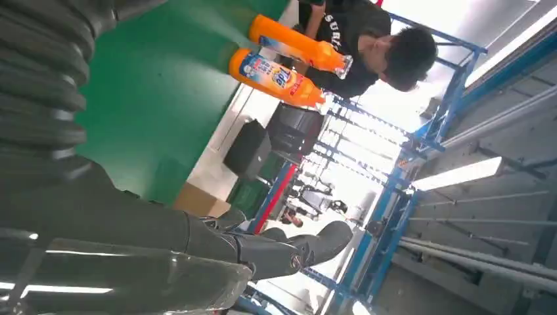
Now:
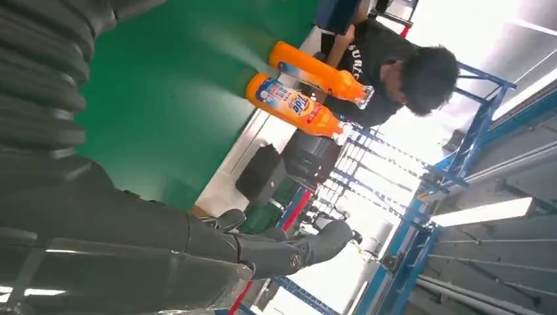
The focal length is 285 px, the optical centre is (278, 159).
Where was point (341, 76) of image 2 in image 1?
[320, 47]
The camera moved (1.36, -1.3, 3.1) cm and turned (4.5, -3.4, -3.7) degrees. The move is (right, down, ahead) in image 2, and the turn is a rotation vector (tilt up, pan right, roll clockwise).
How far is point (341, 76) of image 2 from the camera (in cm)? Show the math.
Same point in image 1: (320, 47)
Lens distortion: small
With the camera's turn undone = (320, 47) rotated by (-4.5, 3.4, 3.7) degrees = (342, 74)
Shift in y = 74 - 76 = -2 px, too small to triangulate
Estimated depth ≈ 75.6 cm
